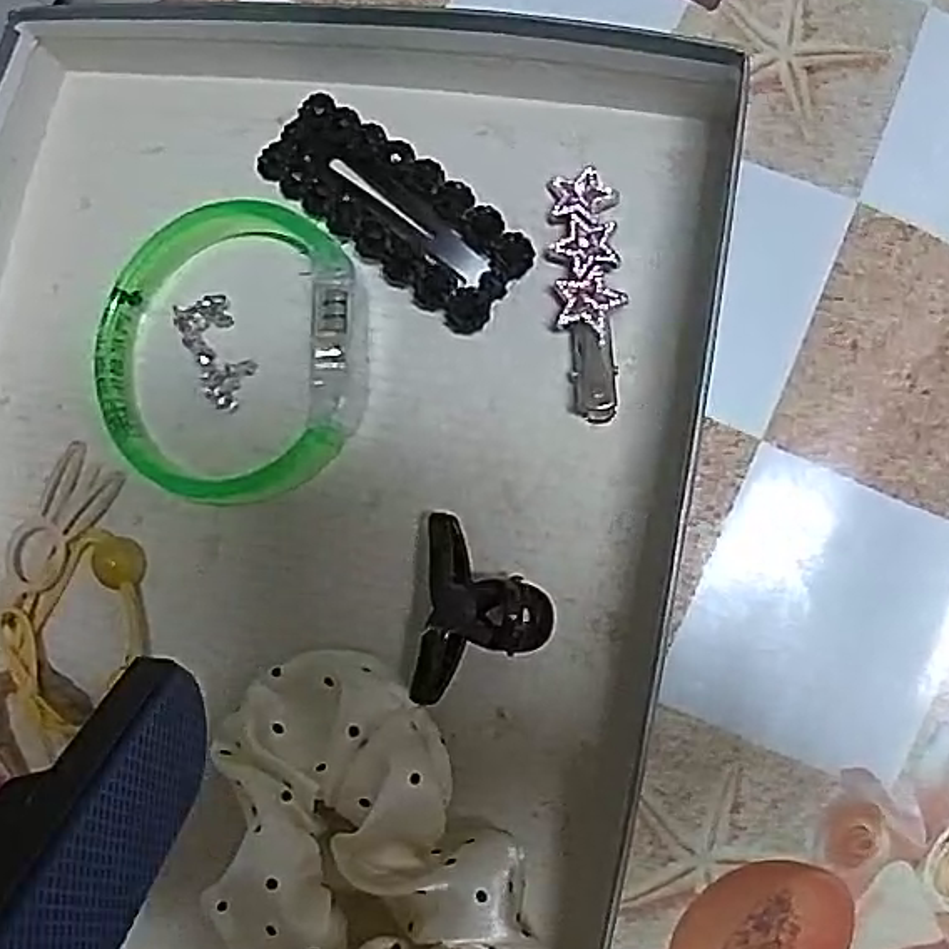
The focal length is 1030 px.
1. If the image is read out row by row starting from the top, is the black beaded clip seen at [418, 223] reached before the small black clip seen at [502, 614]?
yes
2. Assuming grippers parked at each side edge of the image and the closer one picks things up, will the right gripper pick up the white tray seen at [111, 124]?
no
